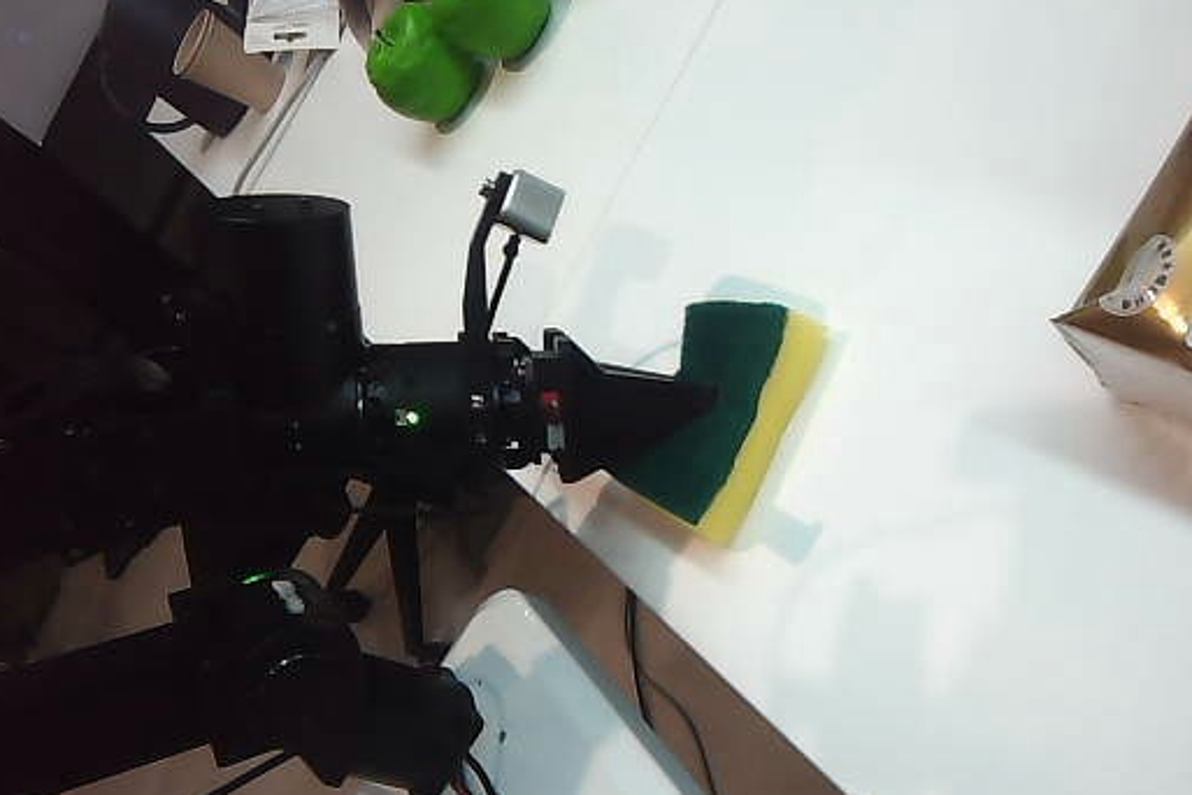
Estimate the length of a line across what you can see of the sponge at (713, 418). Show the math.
Actual span ~ 10.4 cm
Endpoints: (668, 512), (770, 303)
Span in pixels = sqrt((770 - 668)**2 + (512 - 303)**2) = 233 px
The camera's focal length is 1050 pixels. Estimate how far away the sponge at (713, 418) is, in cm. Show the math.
Distance = focal length * actual span / span in pixels = 1050 * 10.4 / 233 = 46.9 cm
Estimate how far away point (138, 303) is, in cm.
161.3
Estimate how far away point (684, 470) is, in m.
0.478
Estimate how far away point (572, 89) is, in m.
0.704
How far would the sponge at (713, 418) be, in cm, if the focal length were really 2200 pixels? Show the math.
Distance = focal length * actual span / span in pixels = 2200 * 10.4 / 233 = 98.2 cm
